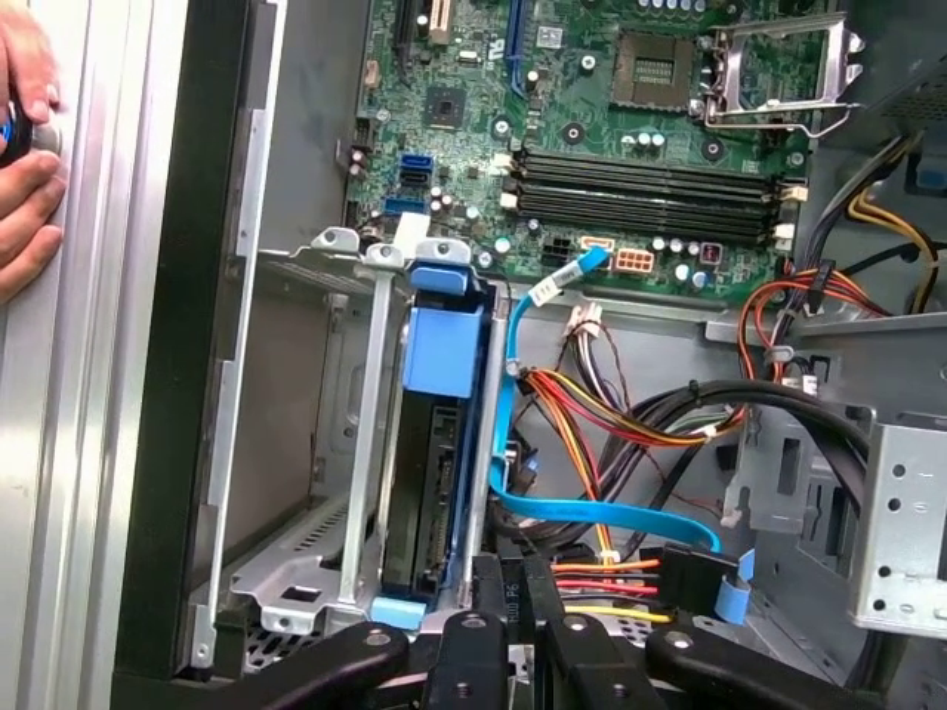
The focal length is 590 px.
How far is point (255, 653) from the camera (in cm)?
18.0
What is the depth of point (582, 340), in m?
0.31
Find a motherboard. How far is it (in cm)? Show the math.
Pixel: (537, 124)
Edges: (356, 120), (808, 154)
Apparent span = sqrt((808 - 356)^2 + (154 - 120)^2) = 453 px
Real span ≈ 24.0 cm
Depth = focal length * real span / apparent span = 590 * 24.0 / 453 = 31.3 cm
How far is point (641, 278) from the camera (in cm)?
31.3
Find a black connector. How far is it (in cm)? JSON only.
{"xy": [691, 573], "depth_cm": 15.1}
